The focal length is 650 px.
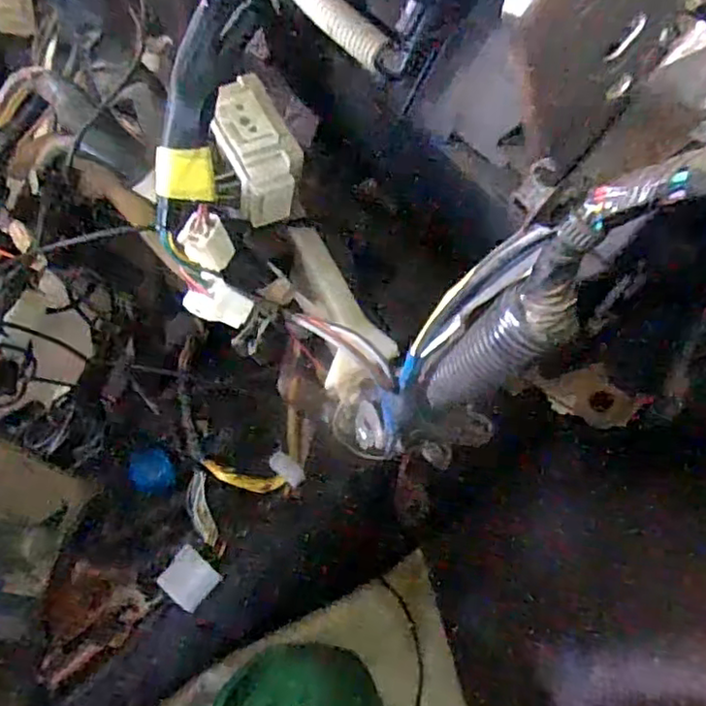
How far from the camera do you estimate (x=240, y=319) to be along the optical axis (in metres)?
0.27

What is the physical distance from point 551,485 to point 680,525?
0.10 metres

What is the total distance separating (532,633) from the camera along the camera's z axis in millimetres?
542

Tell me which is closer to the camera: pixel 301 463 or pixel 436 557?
pixel 301 463

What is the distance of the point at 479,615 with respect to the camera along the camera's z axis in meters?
0.57

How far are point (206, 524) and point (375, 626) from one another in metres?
0.19

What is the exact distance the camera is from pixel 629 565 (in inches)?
19.64

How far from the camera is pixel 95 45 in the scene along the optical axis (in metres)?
0.33

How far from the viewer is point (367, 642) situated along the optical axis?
23.24 inches

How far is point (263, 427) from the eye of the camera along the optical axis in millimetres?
611

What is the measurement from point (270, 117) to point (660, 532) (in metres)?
0.40

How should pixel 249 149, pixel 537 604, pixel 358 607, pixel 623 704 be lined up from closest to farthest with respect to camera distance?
pixel 249 149 → pixel 623 704 → pixel 537 604 → pixel 358 607

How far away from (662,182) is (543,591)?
46.5 centimetres

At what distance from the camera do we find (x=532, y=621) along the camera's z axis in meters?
0.54

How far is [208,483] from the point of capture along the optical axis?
537 millimetres

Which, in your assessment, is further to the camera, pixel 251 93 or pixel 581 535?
pixel 581 535

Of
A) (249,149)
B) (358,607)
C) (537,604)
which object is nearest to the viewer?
(249,149)

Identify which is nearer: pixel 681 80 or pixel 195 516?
pixel 681 80

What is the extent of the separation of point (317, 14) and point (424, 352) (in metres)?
0.22

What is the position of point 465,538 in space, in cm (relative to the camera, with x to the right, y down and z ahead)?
(10.4, 17.1, 59.6)

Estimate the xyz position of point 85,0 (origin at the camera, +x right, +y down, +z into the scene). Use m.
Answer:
(-0.131, -0.173, 0.318)

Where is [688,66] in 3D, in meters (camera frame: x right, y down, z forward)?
(0.101, -0.086, 0.194)

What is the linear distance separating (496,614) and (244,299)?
1.389ft
